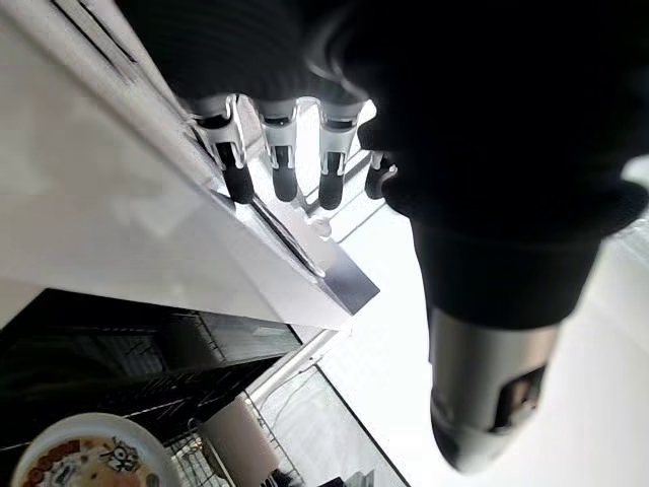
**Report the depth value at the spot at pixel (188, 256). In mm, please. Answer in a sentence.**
Relative to the camera, the spot at pixel (188, 256) sits at a depth of 127 mm.

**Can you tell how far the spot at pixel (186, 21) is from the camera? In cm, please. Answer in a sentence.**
From where the picture was taken, the spot at pixel (186, 21) is about 6.7 cm away.

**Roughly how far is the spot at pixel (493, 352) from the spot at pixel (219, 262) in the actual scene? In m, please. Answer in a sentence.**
The spot at pixel (493, 352) and the spot at pixel (219, 262) sit about 0.116 m from each other.

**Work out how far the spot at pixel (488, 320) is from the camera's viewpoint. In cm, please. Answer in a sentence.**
The camera sees the spot at pixel (488, 320) at a depth of 6.9 cm.

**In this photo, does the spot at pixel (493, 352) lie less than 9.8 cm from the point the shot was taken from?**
yes

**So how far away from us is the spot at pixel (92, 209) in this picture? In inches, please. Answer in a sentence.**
In this image, the depth of the spot at pixel (92, 209) is roughly 3.4 in.

